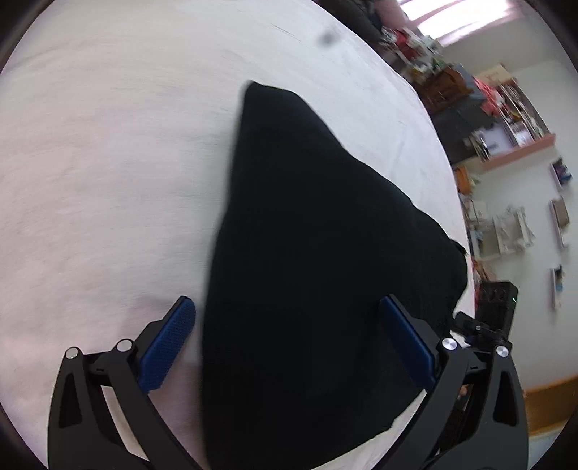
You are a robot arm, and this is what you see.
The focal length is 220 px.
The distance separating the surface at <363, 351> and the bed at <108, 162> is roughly 19.4 cm.
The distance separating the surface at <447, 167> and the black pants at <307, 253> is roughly 98.3 cm.
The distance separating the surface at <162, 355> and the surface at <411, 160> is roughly 54.4 cm.
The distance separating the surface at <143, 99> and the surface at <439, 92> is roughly 212.5 cm.
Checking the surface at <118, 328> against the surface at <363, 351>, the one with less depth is the surface at <118, 328>.
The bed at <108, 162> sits 9.1 cm from the camera.
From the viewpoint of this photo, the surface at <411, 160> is 43.5 cm away.
